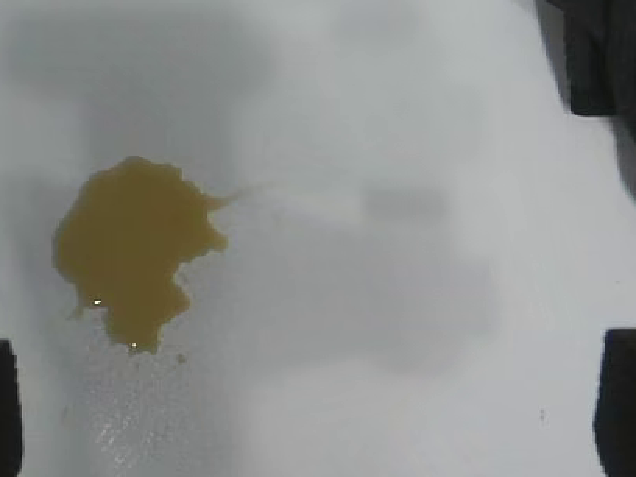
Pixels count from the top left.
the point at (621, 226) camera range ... 23cm.
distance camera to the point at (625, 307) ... 23cm.
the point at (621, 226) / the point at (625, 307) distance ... 2cm.
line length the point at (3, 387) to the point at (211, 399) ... 16cm.
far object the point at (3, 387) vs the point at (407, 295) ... The point at (407, 295).
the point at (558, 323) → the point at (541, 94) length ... 7cm.
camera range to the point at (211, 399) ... 27cm.
